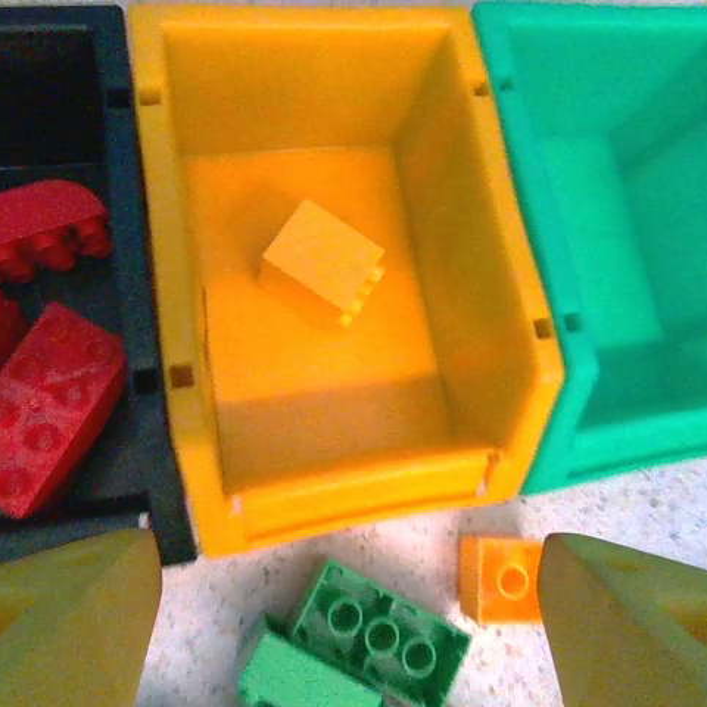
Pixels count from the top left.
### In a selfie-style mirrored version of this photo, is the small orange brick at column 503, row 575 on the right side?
no

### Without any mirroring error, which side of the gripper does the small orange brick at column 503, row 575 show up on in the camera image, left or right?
right

